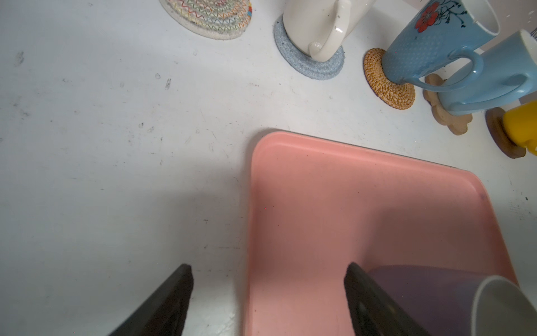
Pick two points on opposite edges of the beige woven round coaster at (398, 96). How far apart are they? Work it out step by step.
Real size ≈ 10.5 cm
Edges: (365, 54), (409, 107)
Size in the image = √((409 − 365)² + (107 − 54)²) = 69 px
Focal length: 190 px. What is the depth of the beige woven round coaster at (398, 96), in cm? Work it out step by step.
Distance from the camera = focal length × real size / size in the image = 190 × 10.5 / 69 = 28.9 cm
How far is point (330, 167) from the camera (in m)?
0.211
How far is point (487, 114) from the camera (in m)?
0.404
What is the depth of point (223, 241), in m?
0.153
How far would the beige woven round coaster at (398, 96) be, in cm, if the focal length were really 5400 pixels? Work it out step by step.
Distance from the camera = focal length × real size / size in the image = 5400 × 10.5 / 69 = 821.7 cm
